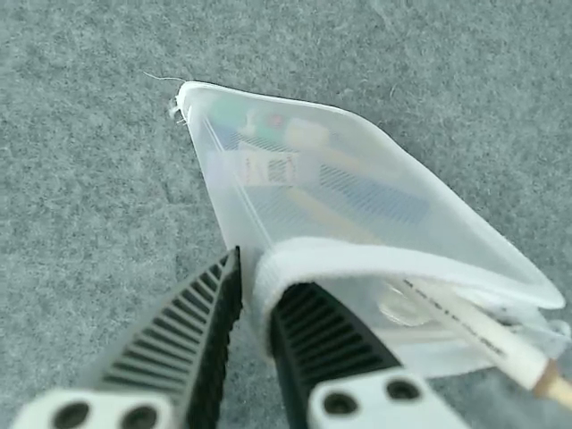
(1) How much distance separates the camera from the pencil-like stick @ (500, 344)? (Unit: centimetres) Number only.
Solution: 13.5
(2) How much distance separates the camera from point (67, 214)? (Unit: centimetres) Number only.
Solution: 27.2
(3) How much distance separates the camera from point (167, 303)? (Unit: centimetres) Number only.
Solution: 10.6
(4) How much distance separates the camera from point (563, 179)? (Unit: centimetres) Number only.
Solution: 39.0
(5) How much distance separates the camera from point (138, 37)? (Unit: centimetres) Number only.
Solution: 28.7
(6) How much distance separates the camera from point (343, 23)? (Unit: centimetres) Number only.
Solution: 33.6
